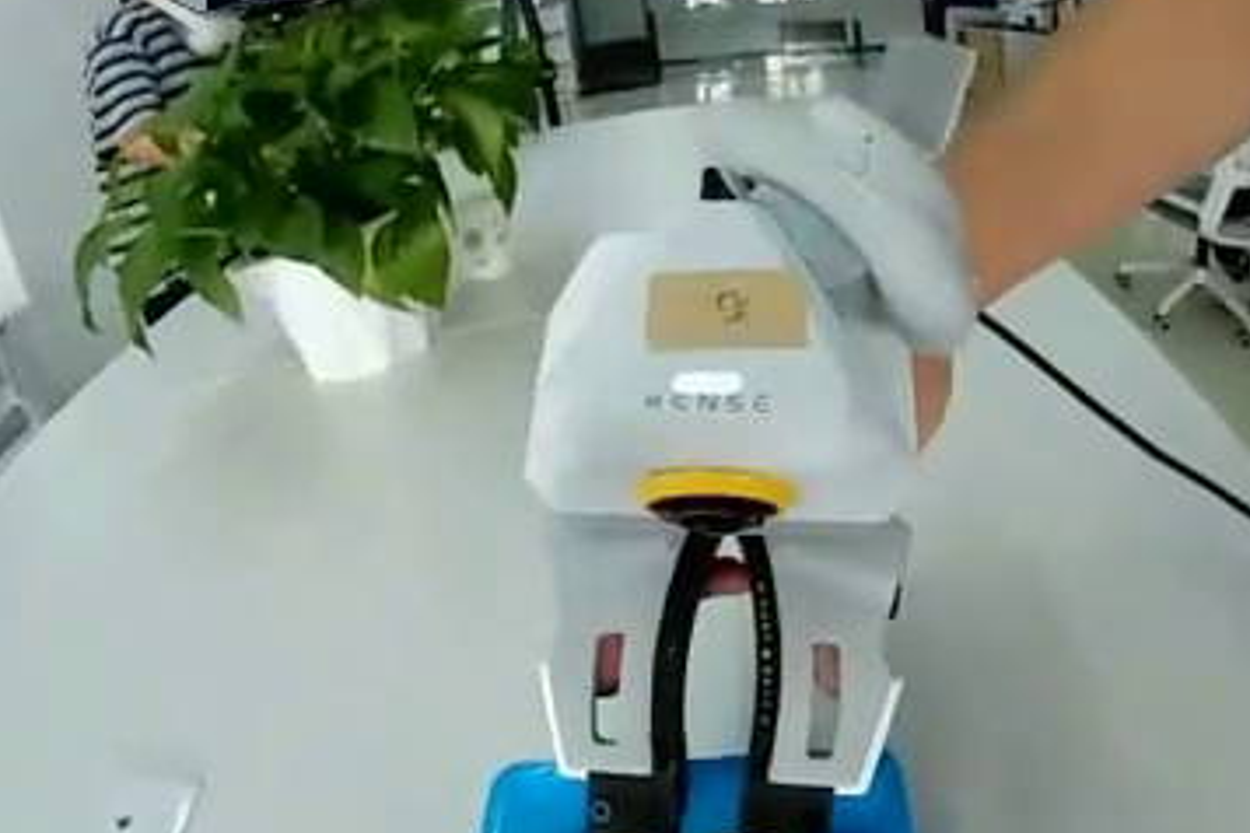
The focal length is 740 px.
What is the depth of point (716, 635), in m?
0.313
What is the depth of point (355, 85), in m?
0.393
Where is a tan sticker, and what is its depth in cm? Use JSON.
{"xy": [702, 306], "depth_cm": 11.2}
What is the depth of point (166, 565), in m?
0.409
